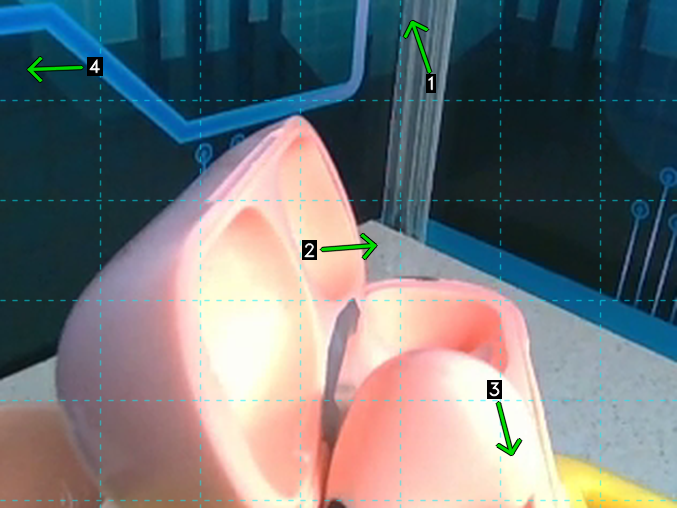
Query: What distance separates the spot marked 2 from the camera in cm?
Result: 84.3 centimetres
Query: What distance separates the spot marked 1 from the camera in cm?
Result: 81.4 centimetres
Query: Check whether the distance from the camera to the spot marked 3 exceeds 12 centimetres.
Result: nope
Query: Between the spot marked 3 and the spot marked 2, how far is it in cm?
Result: 78.7 centimetres
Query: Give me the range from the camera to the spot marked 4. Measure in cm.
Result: 56.1 centimetres
